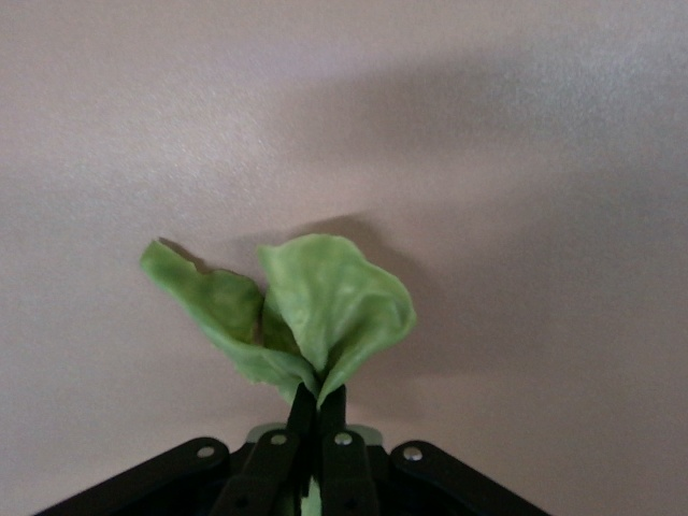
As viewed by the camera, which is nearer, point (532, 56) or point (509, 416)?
point (532, 56)

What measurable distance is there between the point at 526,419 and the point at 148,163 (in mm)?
193

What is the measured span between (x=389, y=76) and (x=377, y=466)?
127mm

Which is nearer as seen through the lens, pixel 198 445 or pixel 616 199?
pixel 198 445

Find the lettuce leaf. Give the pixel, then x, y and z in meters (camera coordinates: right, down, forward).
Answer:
[313, 313], at (-0.012, 0.018, 0.147)

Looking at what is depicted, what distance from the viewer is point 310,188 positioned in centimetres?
16.0

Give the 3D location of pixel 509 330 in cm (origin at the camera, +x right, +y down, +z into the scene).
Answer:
(6.8, 2.9, 17.5)

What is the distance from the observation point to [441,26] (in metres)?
0.143

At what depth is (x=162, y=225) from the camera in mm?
165

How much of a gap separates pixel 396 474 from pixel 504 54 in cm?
14.0

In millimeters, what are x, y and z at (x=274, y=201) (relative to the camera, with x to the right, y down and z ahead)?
(-28, -24, 161)

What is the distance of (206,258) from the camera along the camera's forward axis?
0.168m

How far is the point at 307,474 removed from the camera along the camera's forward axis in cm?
12.7

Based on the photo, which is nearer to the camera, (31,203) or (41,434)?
(31,203)

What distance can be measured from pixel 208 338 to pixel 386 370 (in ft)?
0.257

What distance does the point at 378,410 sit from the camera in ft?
0.615

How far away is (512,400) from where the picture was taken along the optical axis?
18.4 centimetres

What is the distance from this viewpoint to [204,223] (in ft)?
0.540
